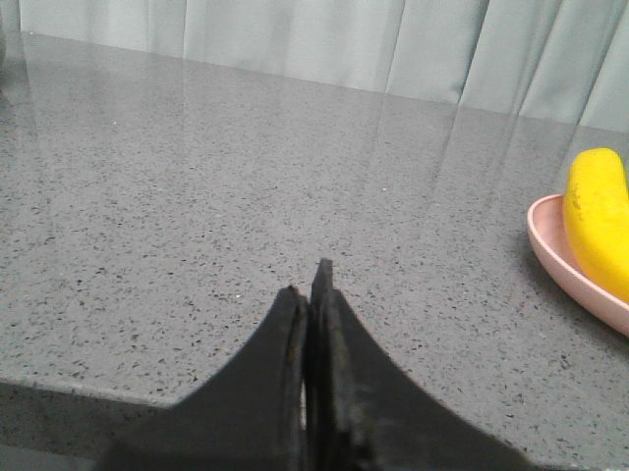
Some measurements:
1. Estimate the extra distance from the camera to the point at (x=83, y=119) compared with the banana at (x=600, y=222). Give it in cm.
It's 14.9 cm farther away.
2. distance camera the point at (x=399, y=245)
Give it in cm.
Roughly 31.5 cm from the viewpoint.
3. How far from the camera would you say the point at (x=224, y=293) is, in cm?
About 24.3 cm.
